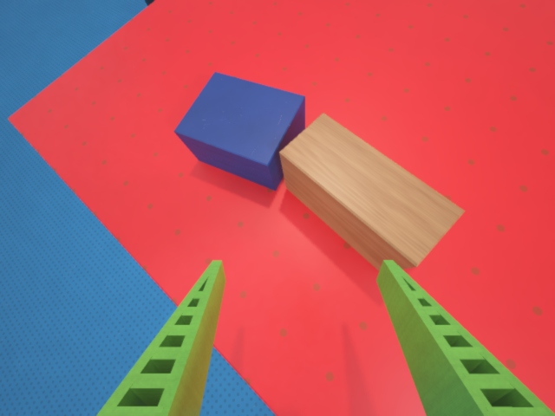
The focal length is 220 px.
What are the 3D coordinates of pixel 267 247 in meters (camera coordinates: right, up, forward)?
(-0.009, -0.034, 0.194)

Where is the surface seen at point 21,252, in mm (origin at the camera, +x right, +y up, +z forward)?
(-1255, -219, 1088)

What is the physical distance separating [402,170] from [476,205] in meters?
0.103

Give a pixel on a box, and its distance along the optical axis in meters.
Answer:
[243, 127], 0.178 meters

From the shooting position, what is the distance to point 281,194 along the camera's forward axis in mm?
208

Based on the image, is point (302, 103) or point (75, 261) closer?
point (302, 103)

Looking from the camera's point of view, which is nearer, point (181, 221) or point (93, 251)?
point (181, 221)

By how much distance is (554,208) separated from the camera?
17.7 cm

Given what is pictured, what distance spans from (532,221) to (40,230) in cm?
168.4

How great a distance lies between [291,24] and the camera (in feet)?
0.926

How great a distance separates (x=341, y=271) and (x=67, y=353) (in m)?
1.288

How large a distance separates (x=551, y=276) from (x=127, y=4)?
8.401 feet

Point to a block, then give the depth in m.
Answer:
[365,195], 0.134 m

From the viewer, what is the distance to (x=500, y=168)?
19.2 centimetres

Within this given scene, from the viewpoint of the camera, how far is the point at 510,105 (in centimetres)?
21.1

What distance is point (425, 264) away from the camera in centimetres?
17.5

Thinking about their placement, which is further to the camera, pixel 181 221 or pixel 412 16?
pixel 412 16

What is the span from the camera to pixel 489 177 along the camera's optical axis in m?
0.191

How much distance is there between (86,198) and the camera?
233mm
